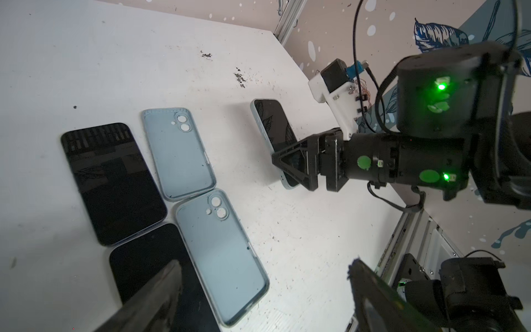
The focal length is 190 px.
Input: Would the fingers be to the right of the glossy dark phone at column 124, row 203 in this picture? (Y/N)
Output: Y
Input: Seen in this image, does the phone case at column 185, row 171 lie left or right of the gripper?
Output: Left
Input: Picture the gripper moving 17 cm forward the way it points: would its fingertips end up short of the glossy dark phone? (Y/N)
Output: N
